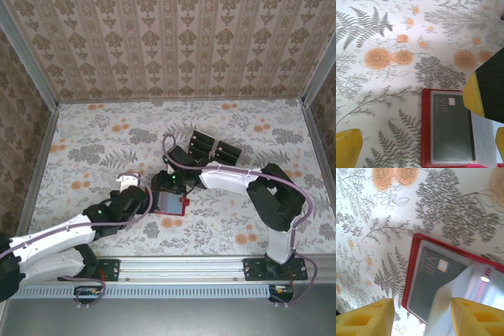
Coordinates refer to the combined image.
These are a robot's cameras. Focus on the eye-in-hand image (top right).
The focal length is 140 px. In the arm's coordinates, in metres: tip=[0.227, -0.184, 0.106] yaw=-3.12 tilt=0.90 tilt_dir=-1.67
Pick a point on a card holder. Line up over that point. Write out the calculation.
Card holder: pixel (426, 133)
Spot straight below the gripper: (418, 140)
Gap right in the picture ≈ 0.009 m
Gap up in the picture ≈ 0.009 m
Picture right, in the arm's axes = (cos(yaw), sin(yaw)) = (cos(-3.12), sin(-3.12)) = (-1.000, -0.022)
Picture up, in the arm's axes = (-sin(yaw), cos(yaw)) = (0.022, -1.000)
Move = gap right × picture right + gap up × picture up = 0.009 × (-1.000, -0.022) + 0.009 × (0.022, -1.000) = (-0.009, -0.009) m
New position = tip + move = (0.227, -0.184) + (-0.009, -0.009) = (0.218, -0.193) m
Length of the move = √((-0.009)² + (-0.009)²) = 0.013 m
Lined up before the move (within 0.02 m)? 0.013 < 0.02, so yes
